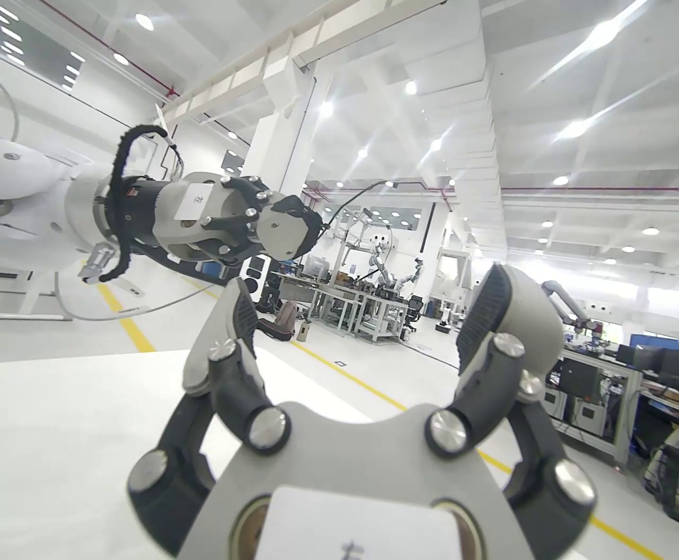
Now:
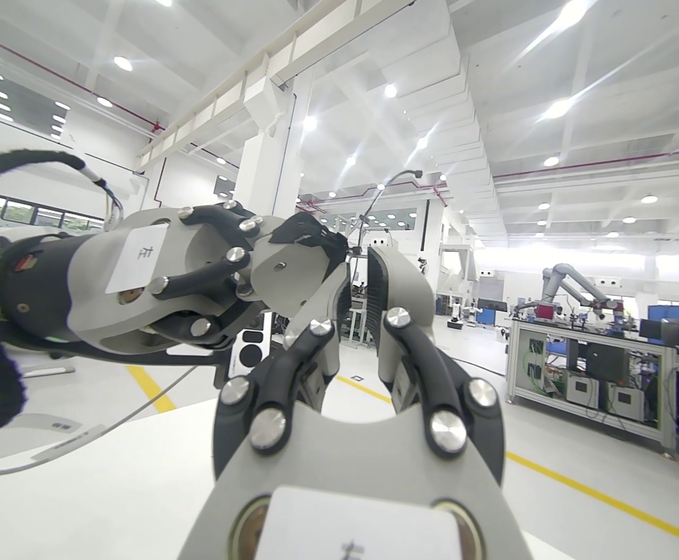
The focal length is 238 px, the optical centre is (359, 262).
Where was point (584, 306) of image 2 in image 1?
[566, 324]
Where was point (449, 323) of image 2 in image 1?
[437, 326]
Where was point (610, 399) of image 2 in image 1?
[575, 412]
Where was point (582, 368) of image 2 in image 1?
[555, 382]
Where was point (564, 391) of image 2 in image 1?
hidden
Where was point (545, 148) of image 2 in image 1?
[557, 166]
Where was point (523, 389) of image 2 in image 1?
hidden
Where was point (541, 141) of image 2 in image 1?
[553, 159]
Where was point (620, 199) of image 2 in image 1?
[622, 226]
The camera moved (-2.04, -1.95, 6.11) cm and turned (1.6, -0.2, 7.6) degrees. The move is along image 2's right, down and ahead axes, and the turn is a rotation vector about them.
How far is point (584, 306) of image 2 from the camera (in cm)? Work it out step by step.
In image 1: (566, 324)
Lens distortion: small
Without the rotation = (566, 324) rotated by (-1.6, 0.2, -7.6) degrees = (576, 303)
Disparity in x = 576 − 584 = -8 px, too small to triangulate
Estimated depth ≈ 312.5 cm
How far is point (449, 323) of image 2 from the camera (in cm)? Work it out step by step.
In image 1: (437, 326)
Lens distortion: small
Without the rotation = (437, 326) rotated by (-1.6, 0.2, -7.6) degrees = (447, 322)
Disparity in x = 447 − 449 = -2 px, too small to triangulate
Estimated depth ≈ 639.9 cm
